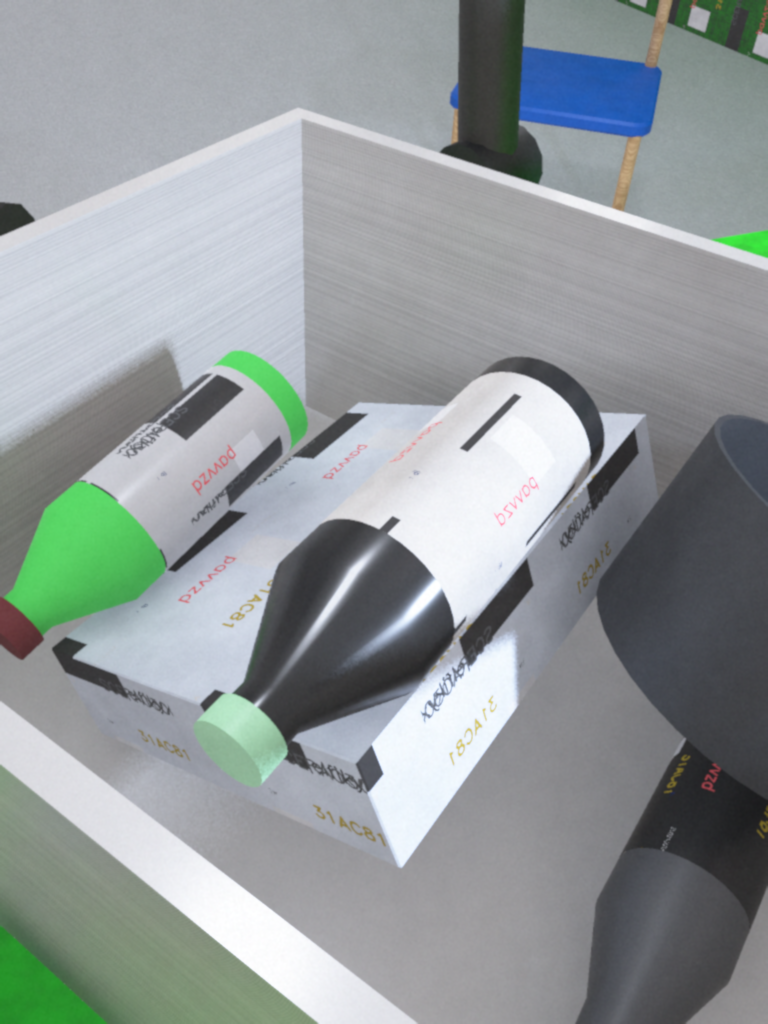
Input: Does pixel 746,664 appear deeper in the image than pixel 70,254? Return a boolean.
Output: False
Input: Does pixel 74,508 appear deeper in the image than the bottle at 407,561? Return a boolean.
Output: True
Input: Does pixel 351,824 appear deeper in the image than pixel 585,596? Return a boolean.
Output: False
